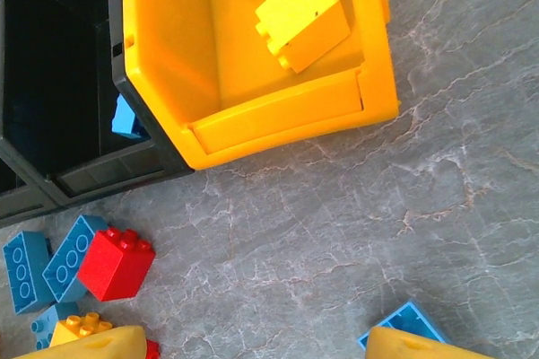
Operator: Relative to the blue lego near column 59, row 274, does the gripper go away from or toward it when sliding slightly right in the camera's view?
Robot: away from
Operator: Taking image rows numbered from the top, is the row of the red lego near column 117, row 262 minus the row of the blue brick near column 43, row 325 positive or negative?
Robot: negative
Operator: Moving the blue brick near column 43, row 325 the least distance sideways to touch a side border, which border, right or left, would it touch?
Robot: left
